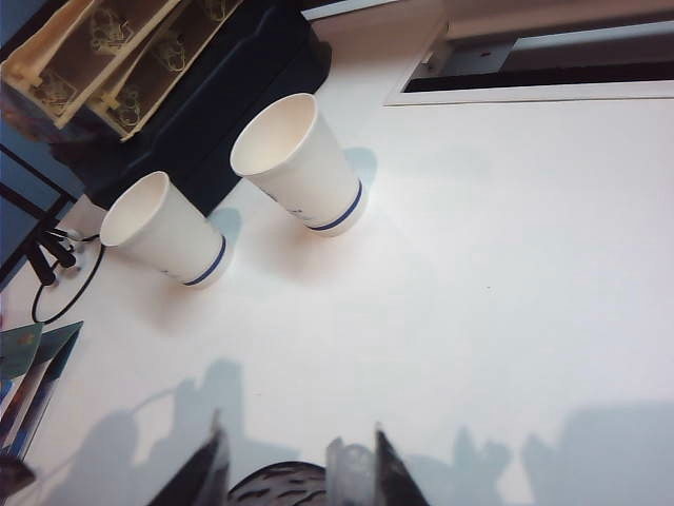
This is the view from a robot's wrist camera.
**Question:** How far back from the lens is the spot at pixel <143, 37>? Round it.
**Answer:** 0.45 metres

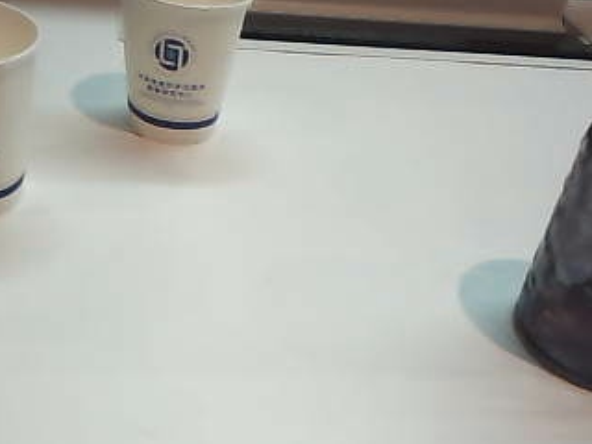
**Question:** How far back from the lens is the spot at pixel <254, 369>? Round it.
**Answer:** 0.35 metres

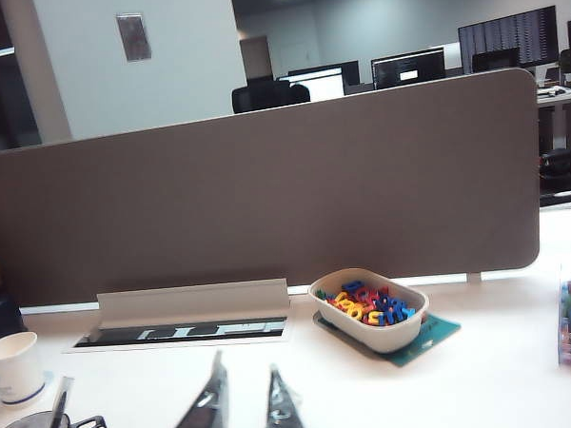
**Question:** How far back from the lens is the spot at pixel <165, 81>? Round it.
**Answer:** 2.27 metres

